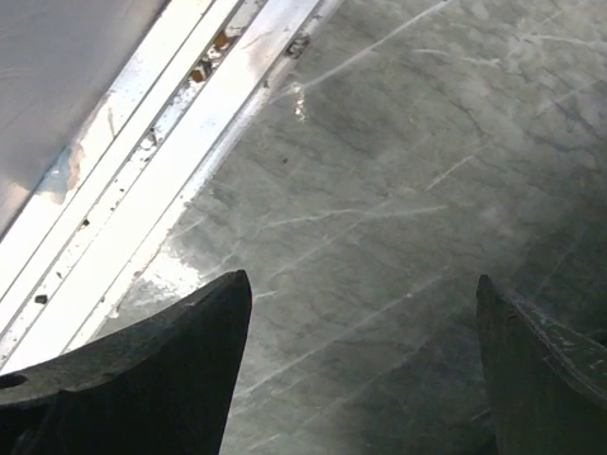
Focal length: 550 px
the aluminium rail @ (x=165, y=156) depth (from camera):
288 mm
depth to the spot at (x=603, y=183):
294 mm
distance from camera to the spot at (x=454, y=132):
279 mm
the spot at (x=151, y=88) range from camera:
286 mm
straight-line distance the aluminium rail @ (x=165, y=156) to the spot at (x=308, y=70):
85 mm
